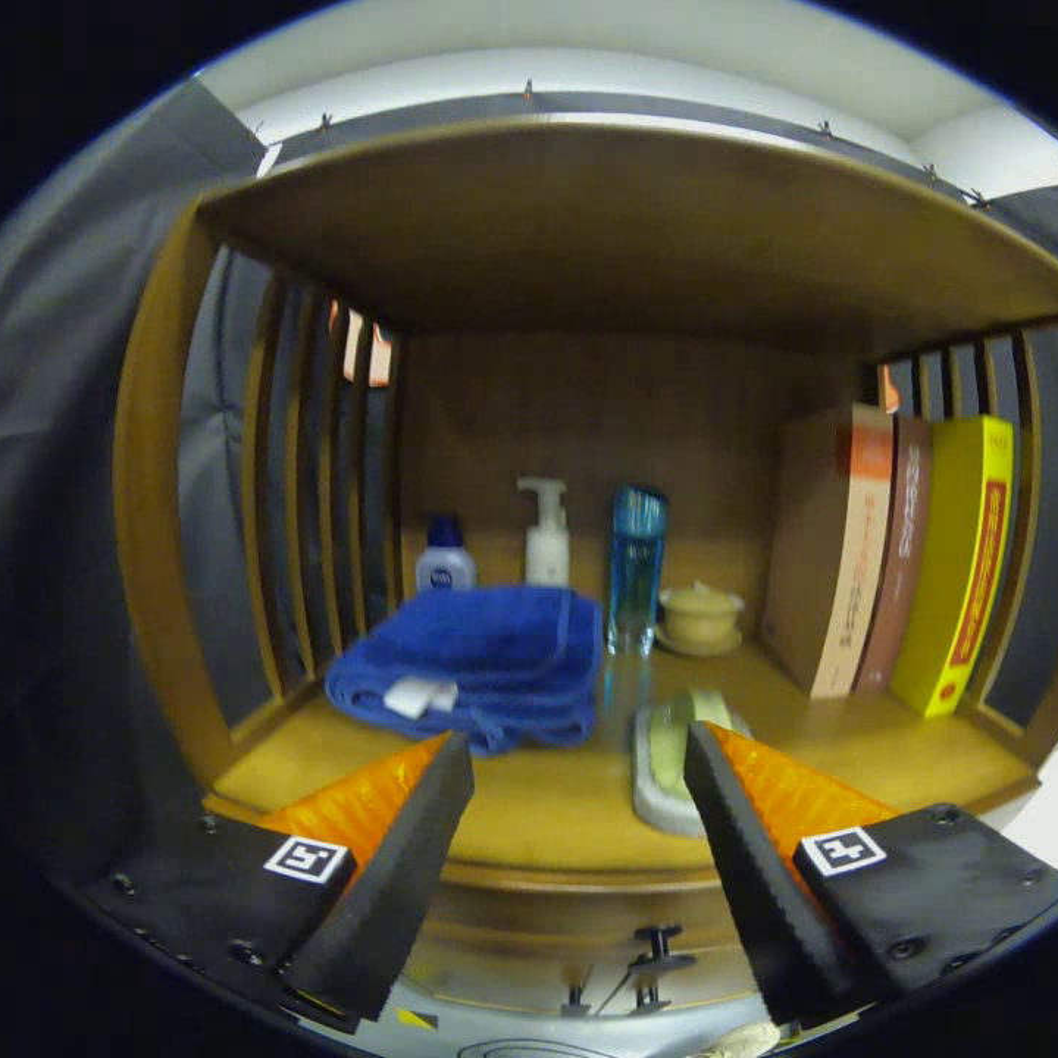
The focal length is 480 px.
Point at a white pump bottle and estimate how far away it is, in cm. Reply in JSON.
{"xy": [545, 537], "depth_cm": 47.4}
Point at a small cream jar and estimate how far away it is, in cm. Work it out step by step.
Position in the image: (701, 617)
Opposite edges: (663, 618), (740, 622)
Apparent span = sqrt((740 - 663)**2 + (622 - 618)**2) = 77 px
Actual span ~ 7.6 cm
Depth = focal length * actual span / apparent span = 480 * 7.6 / 77 = 47.4 cm
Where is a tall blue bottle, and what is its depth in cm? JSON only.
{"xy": [637, 566], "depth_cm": 45.8}
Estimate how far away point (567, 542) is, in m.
0.49
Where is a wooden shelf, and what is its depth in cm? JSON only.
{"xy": [631, 221], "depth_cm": 21.5}
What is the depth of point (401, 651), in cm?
31.5
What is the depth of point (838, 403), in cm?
47.4
